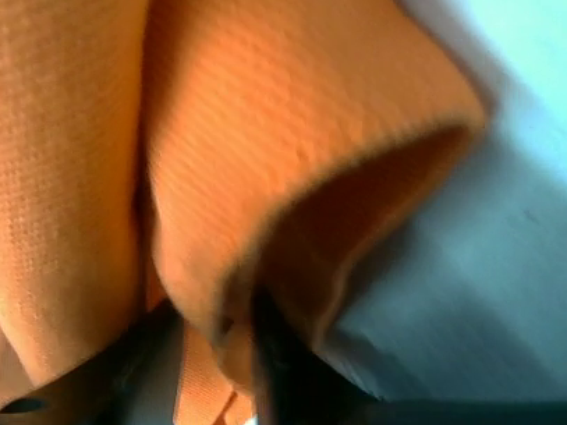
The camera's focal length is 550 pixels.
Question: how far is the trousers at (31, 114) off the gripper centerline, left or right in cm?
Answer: 1.9 left

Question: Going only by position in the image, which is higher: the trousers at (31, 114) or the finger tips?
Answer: the trousers at (31, 114)

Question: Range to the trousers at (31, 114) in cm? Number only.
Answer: 6.6

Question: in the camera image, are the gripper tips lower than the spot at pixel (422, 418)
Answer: no

